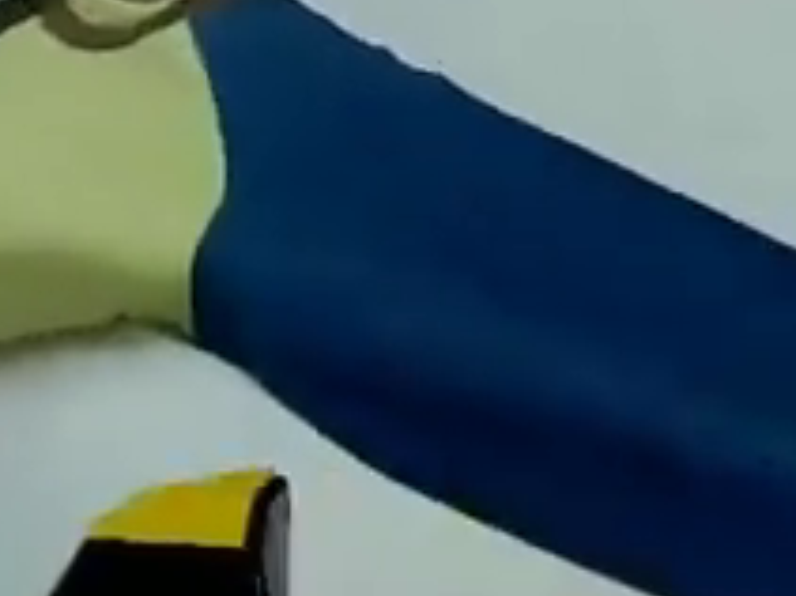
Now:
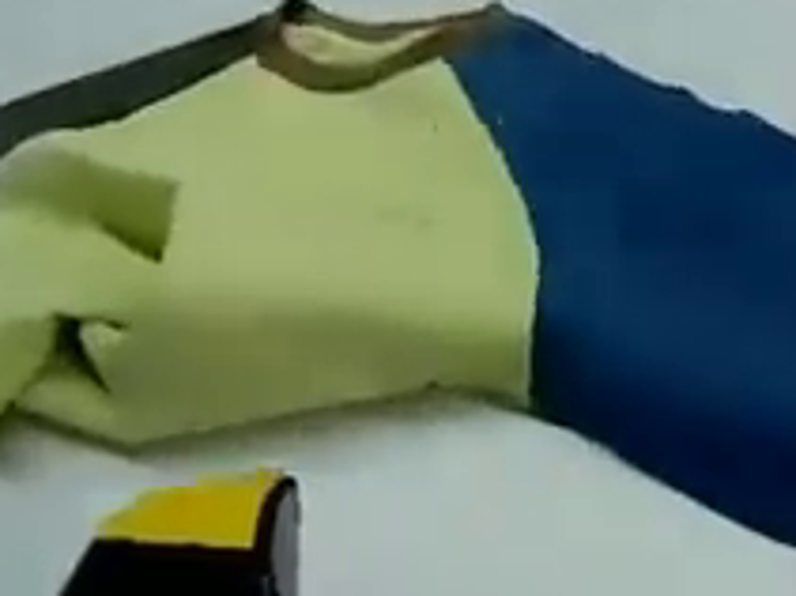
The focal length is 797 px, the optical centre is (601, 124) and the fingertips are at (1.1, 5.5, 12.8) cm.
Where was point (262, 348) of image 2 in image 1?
out of view
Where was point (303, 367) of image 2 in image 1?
[25, 299]
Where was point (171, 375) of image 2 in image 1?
out of view
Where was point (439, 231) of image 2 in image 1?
[152, 183]
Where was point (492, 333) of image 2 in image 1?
[169, 271]
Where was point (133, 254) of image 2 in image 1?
out of view
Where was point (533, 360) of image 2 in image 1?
[193, 295]
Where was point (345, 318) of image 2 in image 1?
[59, 256]
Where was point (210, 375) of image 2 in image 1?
out of view
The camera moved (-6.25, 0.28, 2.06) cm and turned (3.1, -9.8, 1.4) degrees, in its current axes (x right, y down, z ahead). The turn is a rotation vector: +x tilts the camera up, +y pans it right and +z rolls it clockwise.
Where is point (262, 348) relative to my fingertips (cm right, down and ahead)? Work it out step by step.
Match in image 1: out of view, so can't triangulate
Depth by eye ≈ 19.8 cm
Right of the camera ≈ -9.3 cm
Down from the camera ≈ 6.2 cm
Offset = (right, down, depth) − fingertips = (-9.3, 6.2, 19.8) − (1.1, 5.5, 12.8) = (-10.4, 0.7, 7.0) cm
Between the fingers? no
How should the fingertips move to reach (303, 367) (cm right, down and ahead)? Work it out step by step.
Match in image 1: (25, 299)
Lens distortion: too large to triangulate
Depth by eye ≈ 20.1 cm
Right of the camera ≈ -8.2 cm
Down from the camera ≈ 6.7 cm
Offset = (right, down, depth) − fingertips = (-8.2, 6.7, 20.1) − (1.1, 5.5, 12.8) = (-9.3, 1.2, 7.3) cm
Between the fingers? no
